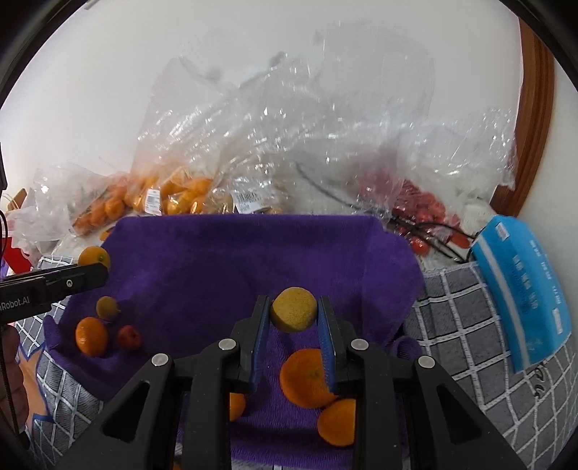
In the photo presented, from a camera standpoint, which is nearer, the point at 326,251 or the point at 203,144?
the point at 326,251

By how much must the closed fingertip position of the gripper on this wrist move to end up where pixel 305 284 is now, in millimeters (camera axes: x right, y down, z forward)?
(10, -2, 72)

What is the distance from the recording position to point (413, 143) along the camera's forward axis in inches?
10.29

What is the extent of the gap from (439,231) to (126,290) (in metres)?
0.366

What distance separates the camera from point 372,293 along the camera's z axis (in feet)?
0.566

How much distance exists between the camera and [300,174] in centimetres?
21.7

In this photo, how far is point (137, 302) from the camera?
18.7 cm

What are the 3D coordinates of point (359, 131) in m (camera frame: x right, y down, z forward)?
(0.054, -0.094, 0.160)

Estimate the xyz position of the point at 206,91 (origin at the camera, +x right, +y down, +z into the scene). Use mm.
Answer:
(-108, -191, 212)

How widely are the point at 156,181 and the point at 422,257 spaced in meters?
0.367

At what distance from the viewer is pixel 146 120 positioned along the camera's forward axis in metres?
0.222

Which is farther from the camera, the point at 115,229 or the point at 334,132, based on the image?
the point at 115,229

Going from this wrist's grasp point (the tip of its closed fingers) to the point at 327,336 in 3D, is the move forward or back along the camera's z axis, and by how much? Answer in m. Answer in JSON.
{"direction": "back", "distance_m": 0.046}

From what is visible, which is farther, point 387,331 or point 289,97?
point 289,97

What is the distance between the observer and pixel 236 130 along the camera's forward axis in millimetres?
238

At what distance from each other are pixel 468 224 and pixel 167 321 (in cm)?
38.5

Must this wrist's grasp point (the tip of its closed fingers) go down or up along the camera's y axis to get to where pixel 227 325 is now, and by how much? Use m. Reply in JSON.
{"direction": "down", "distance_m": 0.030}

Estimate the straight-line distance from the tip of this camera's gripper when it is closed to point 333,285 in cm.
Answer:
7.7

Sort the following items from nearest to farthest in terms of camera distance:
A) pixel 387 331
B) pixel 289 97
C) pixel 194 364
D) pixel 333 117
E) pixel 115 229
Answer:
pixel 194 364, pixel 387 331, pixel 333 117, pixel 289 97, pixel 115 229

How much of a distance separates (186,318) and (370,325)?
0.516 ft

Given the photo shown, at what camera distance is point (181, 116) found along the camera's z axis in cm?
23.3

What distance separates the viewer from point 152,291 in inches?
7.76

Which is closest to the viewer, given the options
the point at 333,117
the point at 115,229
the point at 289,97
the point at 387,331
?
the point at 387,331

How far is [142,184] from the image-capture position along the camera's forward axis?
0.292m

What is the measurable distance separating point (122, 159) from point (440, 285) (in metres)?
0.549

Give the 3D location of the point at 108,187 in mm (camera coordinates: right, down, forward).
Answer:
(-328, -103, 281)

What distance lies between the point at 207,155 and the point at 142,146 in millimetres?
114
